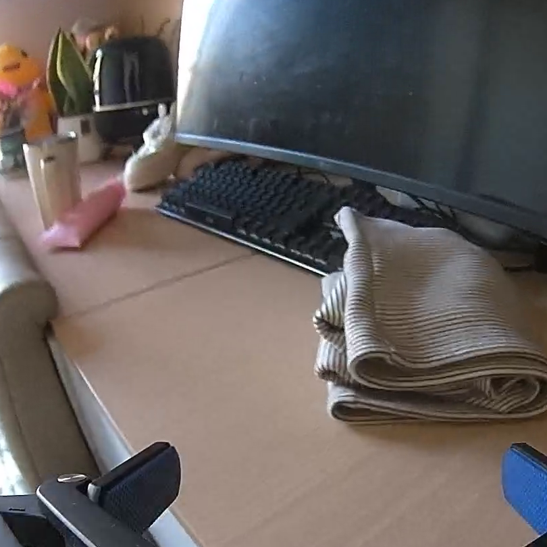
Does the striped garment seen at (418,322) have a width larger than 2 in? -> yes
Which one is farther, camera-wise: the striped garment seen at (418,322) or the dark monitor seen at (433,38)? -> the dark monitor
